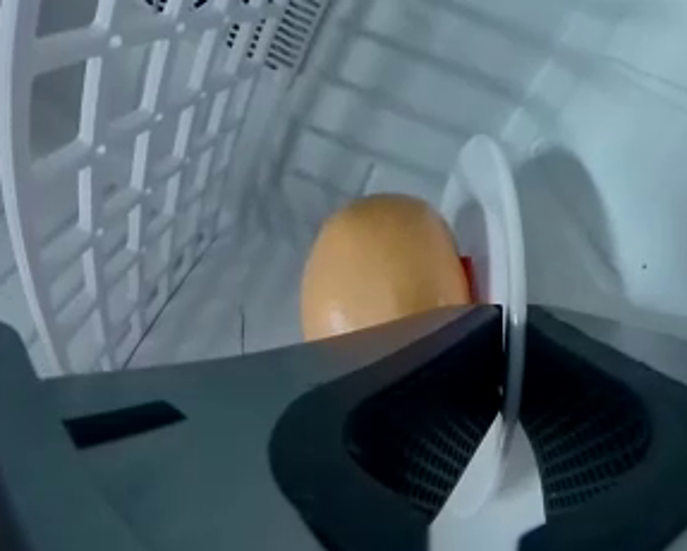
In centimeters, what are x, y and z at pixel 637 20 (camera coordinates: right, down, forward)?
(13.1, -11.4, 10.0)

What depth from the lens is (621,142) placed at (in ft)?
0.348

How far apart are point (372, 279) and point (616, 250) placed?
86 mm

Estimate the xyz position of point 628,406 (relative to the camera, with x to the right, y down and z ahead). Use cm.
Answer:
(5.4, 3.2, 6.2)

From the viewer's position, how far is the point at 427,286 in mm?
124

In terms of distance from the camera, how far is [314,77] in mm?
215

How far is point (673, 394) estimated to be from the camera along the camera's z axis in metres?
0.055

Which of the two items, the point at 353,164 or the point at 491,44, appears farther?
the point at 353,164

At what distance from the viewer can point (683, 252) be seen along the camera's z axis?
74 mm

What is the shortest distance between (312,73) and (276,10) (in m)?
0.052

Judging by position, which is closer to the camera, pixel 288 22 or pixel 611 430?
pixel 611 430

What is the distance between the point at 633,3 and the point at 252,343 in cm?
29.1

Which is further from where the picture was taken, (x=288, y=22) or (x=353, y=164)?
(x=353, y=164)

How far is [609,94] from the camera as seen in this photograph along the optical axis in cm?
11.8

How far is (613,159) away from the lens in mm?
109

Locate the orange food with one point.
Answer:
[365,267]

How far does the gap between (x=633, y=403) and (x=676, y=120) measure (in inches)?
3.75

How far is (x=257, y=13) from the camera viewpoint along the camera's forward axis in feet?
0.488
